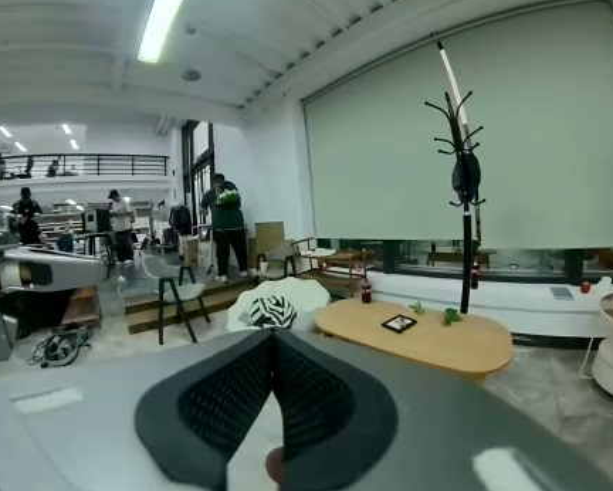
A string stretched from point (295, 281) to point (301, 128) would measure 1.77 m.
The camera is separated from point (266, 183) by 2.76 m.
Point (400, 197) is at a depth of 1.84 m.
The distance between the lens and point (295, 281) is 1.96 m.
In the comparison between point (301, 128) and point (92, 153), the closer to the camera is point (301, 128).
